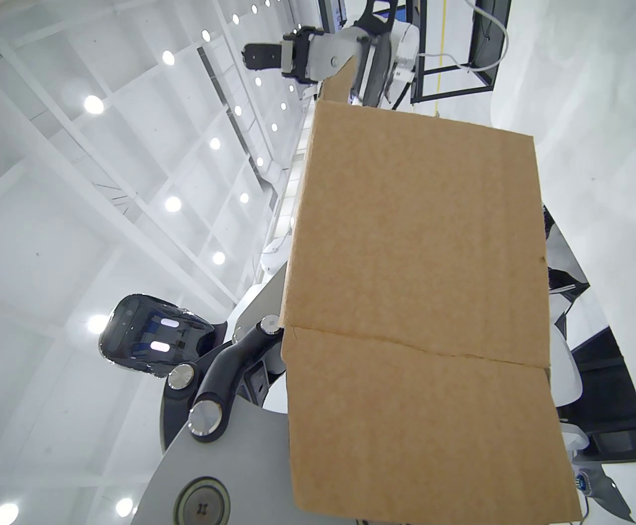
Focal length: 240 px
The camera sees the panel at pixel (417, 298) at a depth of 0.06 metres.
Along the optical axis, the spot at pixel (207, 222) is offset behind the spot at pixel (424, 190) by 5.64 metres.
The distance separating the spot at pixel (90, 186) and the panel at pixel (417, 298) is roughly 4.72 metres.
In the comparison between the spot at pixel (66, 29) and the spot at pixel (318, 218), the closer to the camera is the spot at pixel (318, 218).
